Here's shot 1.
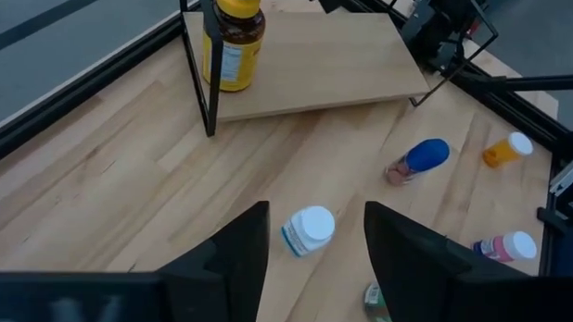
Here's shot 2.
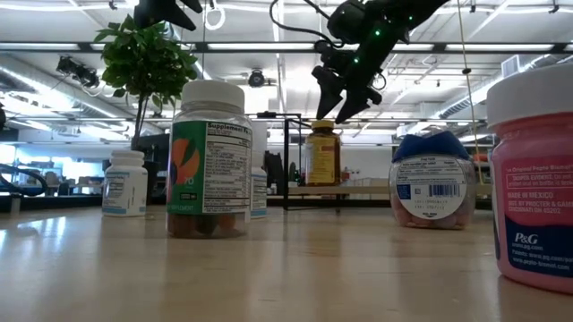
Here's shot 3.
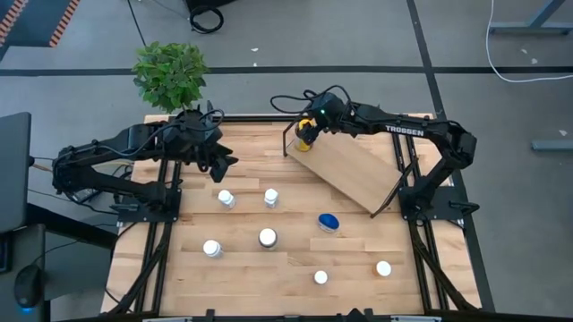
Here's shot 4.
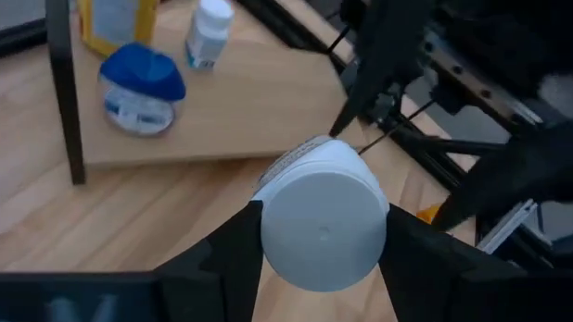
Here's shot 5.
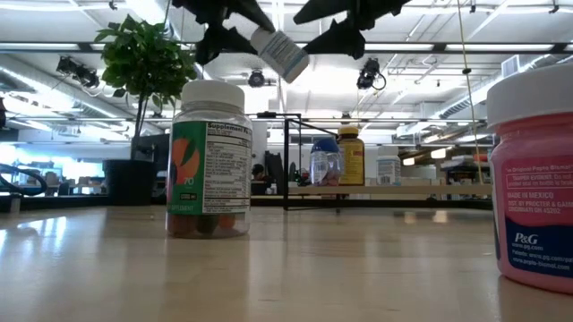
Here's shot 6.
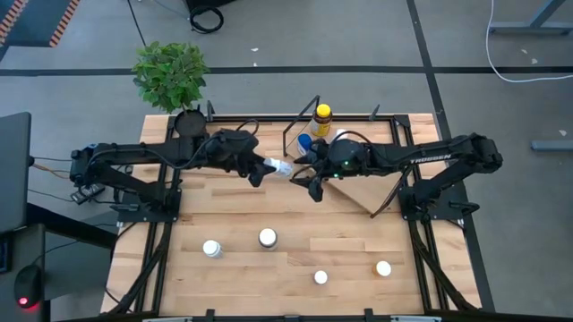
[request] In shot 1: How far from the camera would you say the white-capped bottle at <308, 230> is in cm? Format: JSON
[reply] {"value_cm": 33.1}
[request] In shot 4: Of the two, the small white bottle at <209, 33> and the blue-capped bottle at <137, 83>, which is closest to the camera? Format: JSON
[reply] {"value": "blue-capped bottle"}
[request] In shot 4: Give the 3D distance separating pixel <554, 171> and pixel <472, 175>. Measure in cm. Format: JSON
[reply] {"value_cm": 3.4}
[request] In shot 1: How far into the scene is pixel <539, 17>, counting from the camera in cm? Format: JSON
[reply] {"value_cm": 271.2}
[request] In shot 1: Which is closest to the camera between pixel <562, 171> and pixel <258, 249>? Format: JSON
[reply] {"value": "pixel <258, 249>"}
